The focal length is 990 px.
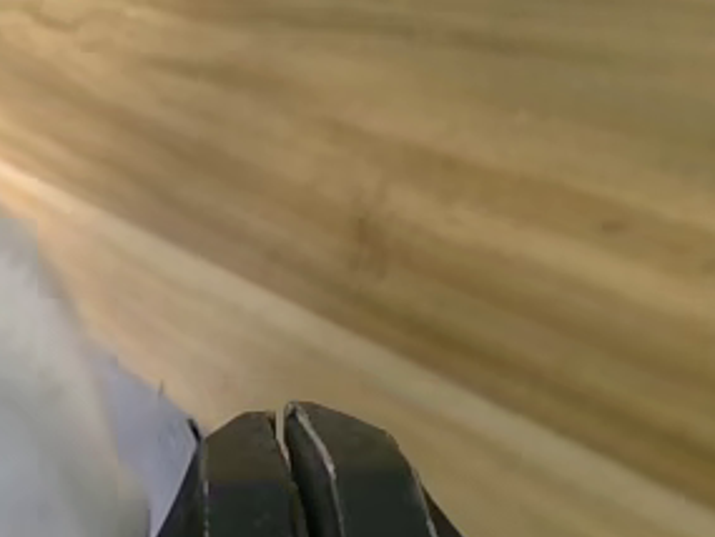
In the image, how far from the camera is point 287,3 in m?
0.321

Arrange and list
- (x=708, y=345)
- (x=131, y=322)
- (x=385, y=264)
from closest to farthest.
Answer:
(x=708, y=345) < (x=385, y=264) < (x=131, y=322)

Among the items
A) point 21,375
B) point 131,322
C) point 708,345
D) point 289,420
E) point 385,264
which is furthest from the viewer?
point 131,322

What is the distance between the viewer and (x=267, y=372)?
0.316 meters

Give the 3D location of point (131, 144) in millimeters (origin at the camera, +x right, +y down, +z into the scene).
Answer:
(-87, -47, 371)

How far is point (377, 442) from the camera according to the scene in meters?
0.079

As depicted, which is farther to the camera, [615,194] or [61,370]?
[615,194]

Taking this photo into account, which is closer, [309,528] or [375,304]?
[309,528]

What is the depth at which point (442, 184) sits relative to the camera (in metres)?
0.276

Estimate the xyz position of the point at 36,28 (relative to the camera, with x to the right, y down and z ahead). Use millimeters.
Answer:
(-142, -107, 426)

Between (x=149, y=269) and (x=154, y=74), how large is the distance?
0.074 meters

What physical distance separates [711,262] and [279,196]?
0.136 meters

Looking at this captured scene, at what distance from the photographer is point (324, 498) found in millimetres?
72

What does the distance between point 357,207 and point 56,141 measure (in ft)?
0.572

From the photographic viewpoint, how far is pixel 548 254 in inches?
10.00

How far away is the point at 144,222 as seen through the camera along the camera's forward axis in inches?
14.28

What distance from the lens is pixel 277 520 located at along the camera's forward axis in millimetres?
69

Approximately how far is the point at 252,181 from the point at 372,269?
61 mm

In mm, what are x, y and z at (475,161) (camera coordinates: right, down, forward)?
(30, -28, 270)

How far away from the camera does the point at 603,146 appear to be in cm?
24.7

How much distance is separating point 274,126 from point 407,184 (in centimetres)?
5.9

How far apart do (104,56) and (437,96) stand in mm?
168

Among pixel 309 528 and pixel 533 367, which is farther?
pixel 533 367
